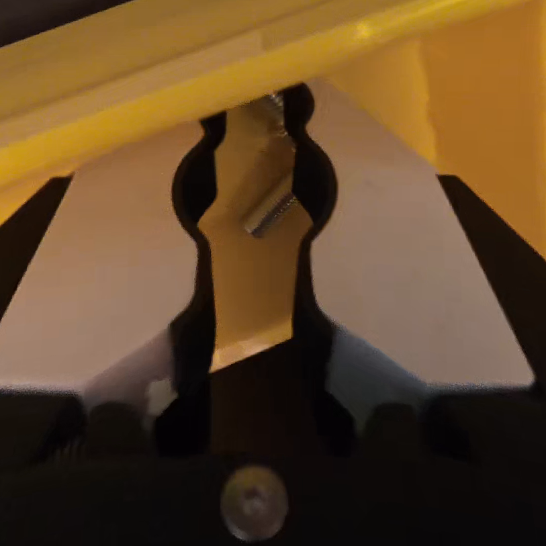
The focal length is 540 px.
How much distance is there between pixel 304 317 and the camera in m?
0.077

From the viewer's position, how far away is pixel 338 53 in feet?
0.151

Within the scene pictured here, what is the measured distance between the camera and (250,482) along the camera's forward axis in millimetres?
59

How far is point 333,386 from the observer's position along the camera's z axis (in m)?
0.079

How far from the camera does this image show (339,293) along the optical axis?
0.077 metres

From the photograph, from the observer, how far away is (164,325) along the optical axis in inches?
2.87
